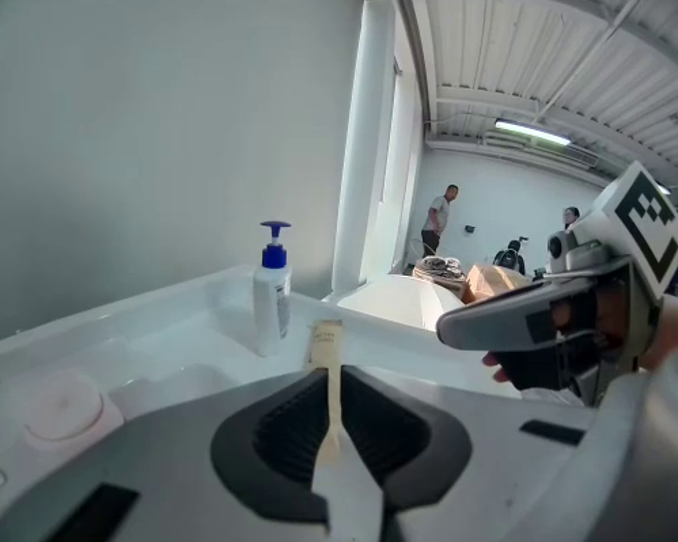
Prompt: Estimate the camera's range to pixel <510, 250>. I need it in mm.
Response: 2438 mm.

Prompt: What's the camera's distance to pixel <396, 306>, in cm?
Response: 137.4 cm.

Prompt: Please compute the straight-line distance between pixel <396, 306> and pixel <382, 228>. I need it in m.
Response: 0.842 m.

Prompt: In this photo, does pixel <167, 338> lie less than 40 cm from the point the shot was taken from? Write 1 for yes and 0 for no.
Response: 1

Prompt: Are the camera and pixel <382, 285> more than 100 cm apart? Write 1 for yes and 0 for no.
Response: 1

